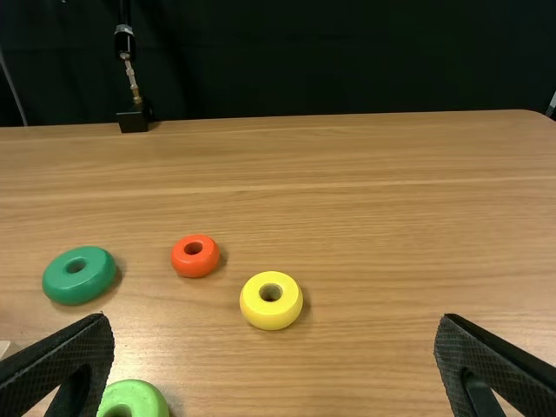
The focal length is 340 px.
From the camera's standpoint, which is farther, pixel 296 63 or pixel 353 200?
pixel 296 63

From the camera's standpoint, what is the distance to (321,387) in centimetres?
22.1

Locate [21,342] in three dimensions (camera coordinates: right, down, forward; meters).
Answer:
(-0.192, 0.102, 0.255)

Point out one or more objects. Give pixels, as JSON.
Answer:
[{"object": "light green ring", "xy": [133, 398]}]

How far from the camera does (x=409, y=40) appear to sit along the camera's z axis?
1.911 ft

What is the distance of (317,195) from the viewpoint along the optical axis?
398 millimetres

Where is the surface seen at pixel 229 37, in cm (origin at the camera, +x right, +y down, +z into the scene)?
(-7.5, -30.1, 58.6)

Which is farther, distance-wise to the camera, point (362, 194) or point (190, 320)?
point (362, 194)

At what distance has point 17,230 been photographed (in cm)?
36.6

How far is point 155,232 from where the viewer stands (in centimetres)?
35.6

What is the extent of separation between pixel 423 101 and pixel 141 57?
0.532 m

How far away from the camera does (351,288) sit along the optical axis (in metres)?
0.286

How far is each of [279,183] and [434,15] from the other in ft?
1.377

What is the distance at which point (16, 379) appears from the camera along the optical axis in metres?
0.062

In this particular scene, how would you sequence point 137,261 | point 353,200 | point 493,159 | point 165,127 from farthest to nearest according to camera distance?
point 165,127 > point 493,159 > point 353,200 > point 137,261

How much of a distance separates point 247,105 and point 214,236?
384mm

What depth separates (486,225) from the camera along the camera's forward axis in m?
0.345

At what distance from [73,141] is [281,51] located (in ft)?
1.259
